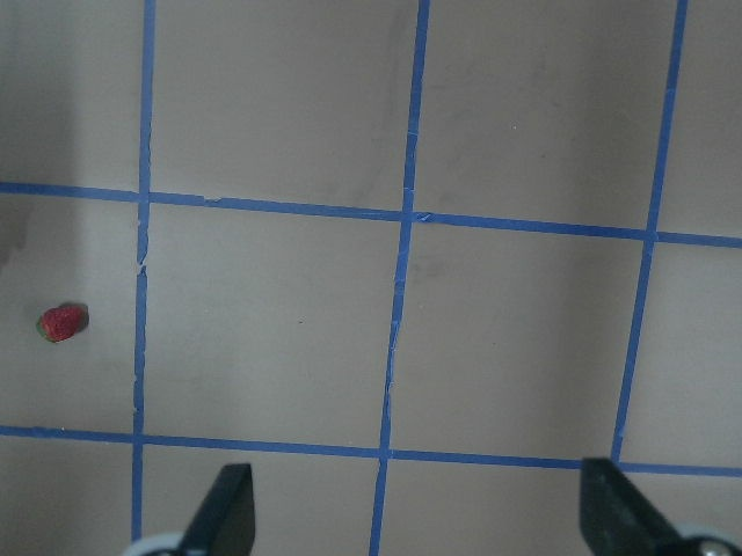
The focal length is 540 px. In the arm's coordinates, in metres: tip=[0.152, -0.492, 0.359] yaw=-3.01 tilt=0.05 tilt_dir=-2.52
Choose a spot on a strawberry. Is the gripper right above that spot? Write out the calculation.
Strawberry: pixel (63, 321)
Spot straight below the gripper: (373, 309)
Gap right in the image ≈ -0.282 m
Gap up in the image ≈ 0.000 m
Image right, in the arm's axes = (cos(yaw), sin(yaw)) = (cos(-3.01), sin(-3.01)) = (-0.991, -0.131)
Image up, in the arm's axes = (-sin(yaw), cos(yaw)) = (0.131, -0.991)
Move = gap right × image right + gap up × image up = -0.282 × (-0.991, -0.131) + 0.000 × (0.131, -0.991) = (0.279, 0.037) m
Target = tip + move = (0.152, -0.492) + (0.279, 0.037) = (0.431, -0.455) m
Length of the move = √(0.279² + 0.037²) = 0.281 m
Lined up (within 0.02 m)? 0.281 ≥ 0.02, so no
